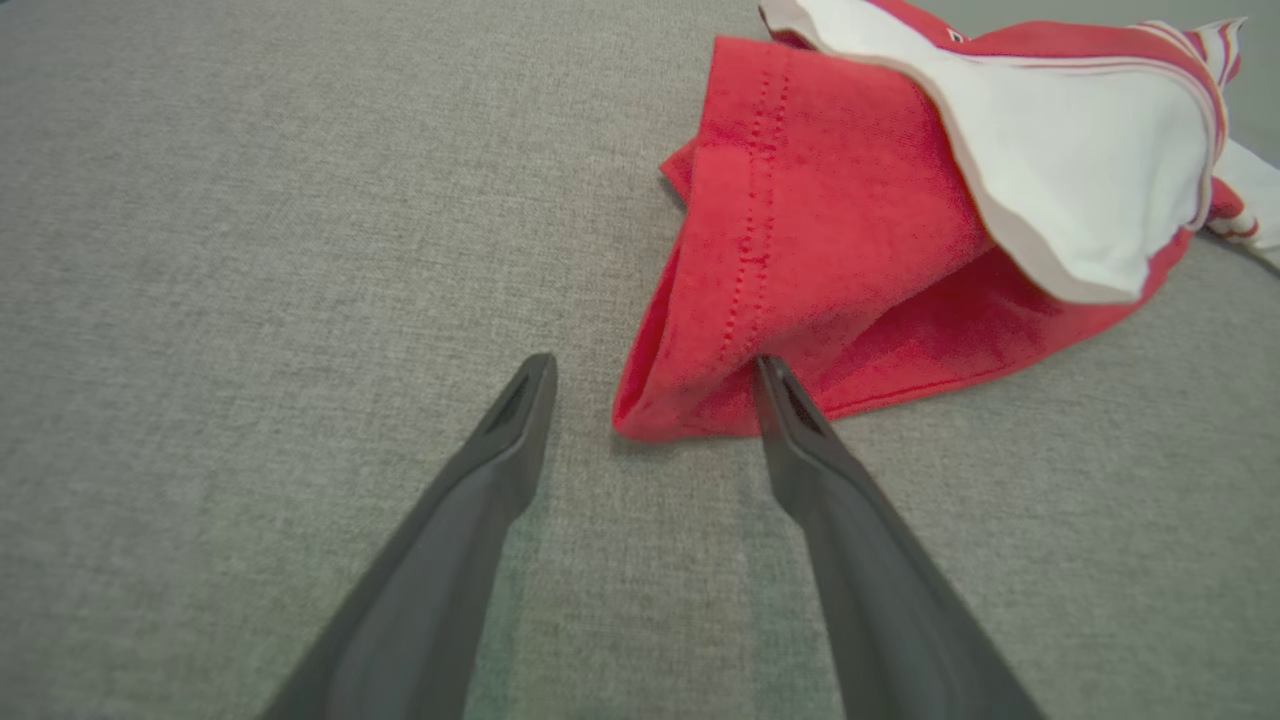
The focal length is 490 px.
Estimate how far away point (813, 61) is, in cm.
11.3
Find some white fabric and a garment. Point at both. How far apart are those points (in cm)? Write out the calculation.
White fabric: pixel (1082, 138), depth ~ 11.5 cm
Garment: pixel (842, 271), depth ~ 10.3 cm
Difference in the image plane ~ 7.5 cm
Depth difference = 11.5 - 10.3 = 1.2 cm
Straight-line distance = sqrt(difference in the image plane**2 + depth difference**2) = sqrt(7.5**2 + 1.2**2) = 7.6 cm
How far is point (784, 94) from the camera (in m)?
0.111
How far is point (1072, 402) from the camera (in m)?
0.136
